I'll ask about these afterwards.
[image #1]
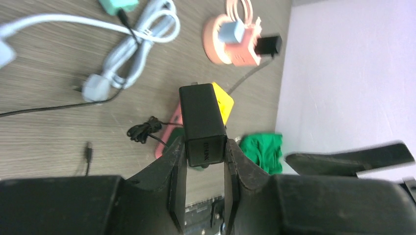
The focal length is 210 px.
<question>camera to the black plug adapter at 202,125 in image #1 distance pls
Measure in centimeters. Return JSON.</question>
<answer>{"value_cm": 13.0}</answer>
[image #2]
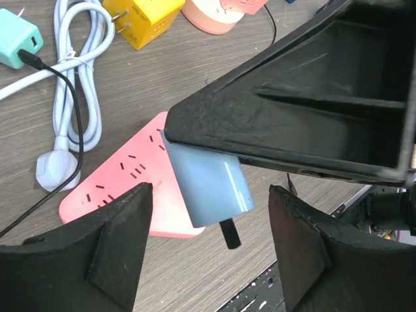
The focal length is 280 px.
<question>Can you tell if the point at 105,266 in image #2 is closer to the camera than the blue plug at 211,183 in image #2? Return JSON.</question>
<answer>{"value": true}</answer>
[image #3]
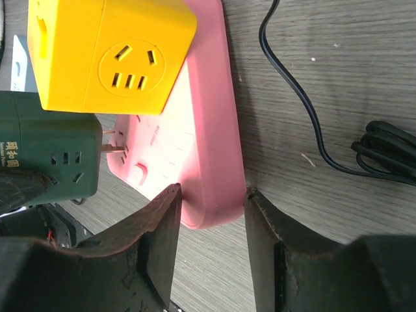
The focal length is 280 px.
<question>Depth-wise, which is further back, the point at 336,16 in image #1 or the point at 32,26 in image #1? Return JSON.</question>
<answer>{"value": "point at 336,16 in image #1"}</answer>
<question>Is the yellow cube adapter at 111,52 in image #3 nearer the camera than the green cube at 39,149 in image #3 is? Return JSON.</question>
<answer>{"value": true}</answer>
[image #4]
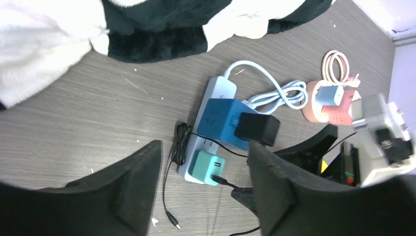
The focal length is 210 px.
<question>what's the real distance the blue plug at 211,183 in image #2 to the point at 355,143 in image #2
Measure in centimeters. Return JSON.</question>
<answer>{"value_cm": 5.4}</answer>
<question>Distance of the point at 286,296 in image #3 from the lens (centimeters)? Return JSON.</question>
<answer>{"value_cm": 6.3}</answer>
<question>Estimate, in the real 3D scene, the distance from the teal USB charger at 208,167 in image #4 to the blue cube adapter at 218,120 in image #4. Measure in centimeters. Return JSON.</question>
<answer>{"value_cm": 6.5}</answer>
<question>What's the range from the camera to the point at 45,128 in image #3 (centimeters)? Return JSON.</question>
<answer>{"value_cm": 15.4}</answer>
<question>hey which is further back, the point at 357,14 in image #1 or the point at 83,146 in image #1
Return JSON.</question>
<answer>{"value": "point at 357,14 in image #1"}</answer>
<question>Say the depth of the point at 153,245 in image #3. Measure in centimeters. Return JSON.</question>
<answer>{"value_cm": 8.5}</answer>
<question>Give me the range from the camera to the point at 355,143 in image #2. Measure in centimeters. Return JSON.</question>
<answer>{"value_cm": 9.8}</answer>
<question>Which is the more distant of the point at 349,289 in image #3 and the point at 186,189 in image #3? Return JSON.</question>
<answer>{"value": "point at 186,189 in image #3"}</answer>
